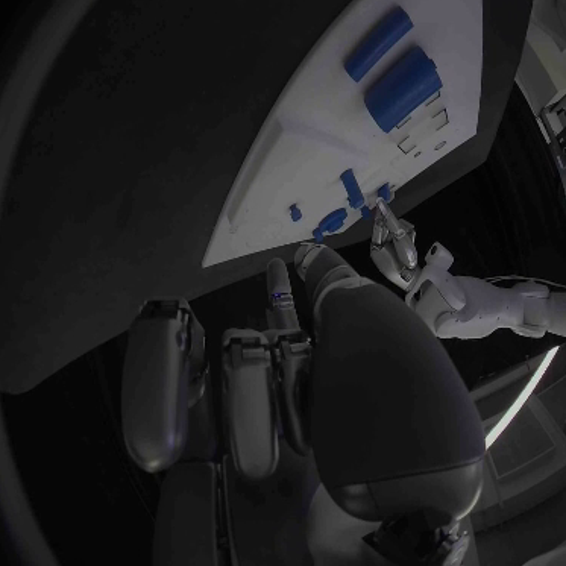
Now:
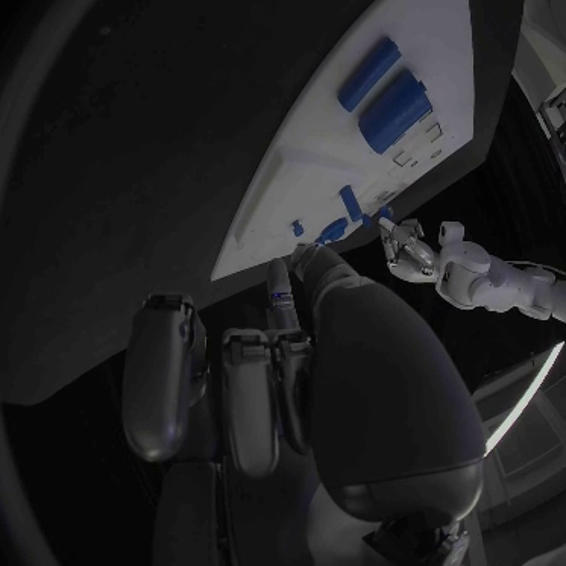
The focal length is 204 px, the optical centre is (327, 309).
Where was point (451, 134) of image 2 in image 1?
[456, 125]
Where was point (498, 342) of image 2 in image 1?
[494, 343]
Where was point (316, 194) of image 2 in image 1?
[316, 176]
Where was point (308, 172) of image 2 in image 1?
[309, 147]
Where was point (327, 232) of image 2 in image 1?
[325, 223]
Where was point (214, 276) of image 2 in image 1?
[206, 262]
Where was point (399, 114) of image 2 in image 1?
[408, 90]
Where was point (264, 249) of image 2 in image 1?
[259, 236]
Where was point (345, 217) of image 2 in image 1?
[344, 207]
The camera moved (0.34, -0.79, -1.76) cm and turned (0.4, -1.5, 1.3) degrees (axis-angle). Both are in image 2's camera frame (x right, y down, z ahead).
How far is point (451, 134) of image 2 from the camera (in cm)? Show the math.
In image 1: (456, 125)
Lens distortion: too large to triangulate
Depth by eye ≈ 24.8 cm
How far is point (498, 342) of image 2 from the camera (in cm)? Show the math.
In image 1: (494, 343)
Lens distortion: too large to triangulate
Depth by eye ≈ 101.0 cm
